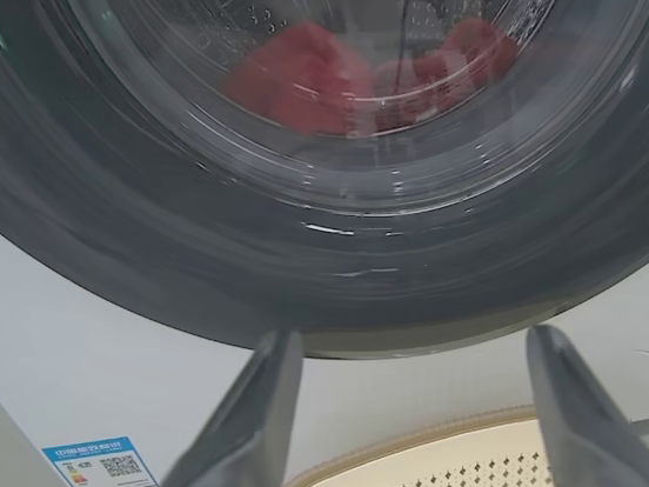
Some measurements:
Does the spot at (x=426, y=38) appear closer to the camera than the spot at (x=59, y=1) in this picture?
no

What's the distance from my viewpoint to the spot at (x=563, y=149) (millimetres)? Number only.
297

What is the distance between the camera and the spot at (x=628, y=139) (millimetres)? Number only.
280

